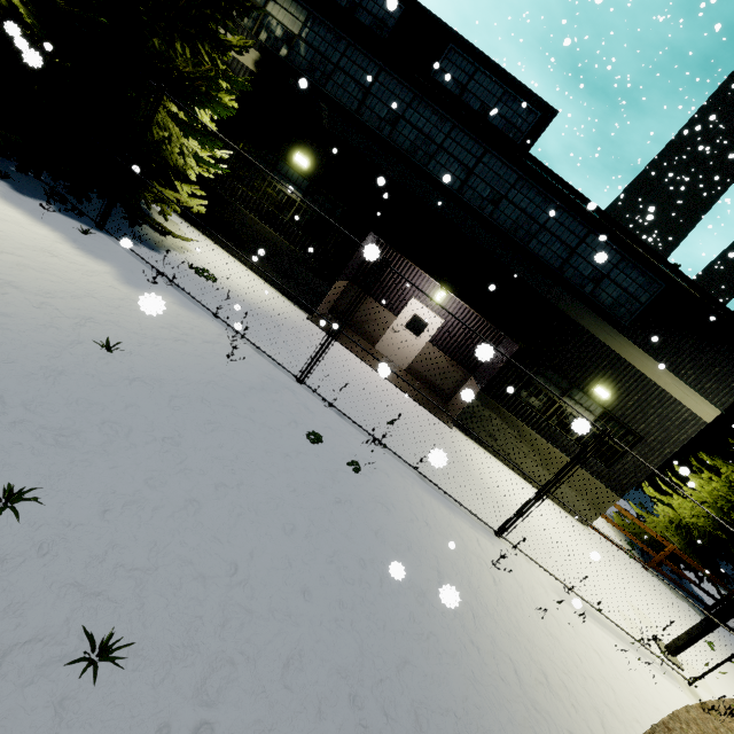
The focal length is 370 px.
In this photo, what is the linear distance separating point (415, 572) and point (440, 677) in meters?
1.26

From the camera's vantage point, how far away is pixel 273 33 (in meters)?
11.0

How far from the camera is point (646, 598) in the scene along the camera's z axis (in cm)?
1066

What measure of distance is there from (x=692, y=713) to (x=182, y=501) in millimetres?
9893

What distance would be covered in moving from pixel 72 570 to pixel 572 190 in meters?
12.9

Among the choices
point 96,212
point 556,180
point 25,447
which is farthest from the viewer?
point 556,180

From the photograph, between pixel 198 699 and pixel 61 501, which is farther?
pixel 61 501

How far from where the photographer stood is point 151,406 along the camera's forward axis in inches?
181

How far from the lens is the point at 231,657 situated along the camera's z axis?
9.63 feet

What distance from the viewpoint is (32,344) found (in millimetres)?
4215

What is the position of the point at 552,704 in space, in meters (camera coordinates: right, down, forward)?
(2.40, 4.38, 4.76)

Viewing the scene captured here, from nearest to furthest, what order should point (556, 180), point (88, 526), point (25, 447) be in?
point (88, 526), point (25, 447), point (556, 180)

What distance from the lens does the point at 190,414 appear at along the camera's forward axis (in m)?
4.92

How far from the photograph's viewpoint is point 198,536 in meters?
3.59

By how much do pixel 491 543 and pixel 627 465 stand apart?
7696 mm

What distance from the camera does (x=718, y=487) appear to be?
13508 millimetres

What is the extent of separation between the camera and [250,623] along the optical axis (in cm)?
323

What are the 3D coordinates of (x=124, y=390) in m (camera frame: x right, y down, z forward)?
(-2.99, 0.29, 4.53)

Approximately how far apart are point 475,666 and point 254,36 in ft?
51.8

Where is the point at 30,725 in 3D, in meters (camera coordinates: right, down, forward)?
(-1.89, 2.01, 2.06)

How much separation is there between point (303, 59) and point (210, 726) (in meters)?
14.5

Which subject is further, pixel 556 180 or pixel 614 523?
pixel 614 523

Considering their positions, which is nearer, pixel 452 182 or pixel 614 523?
pixel 452 182
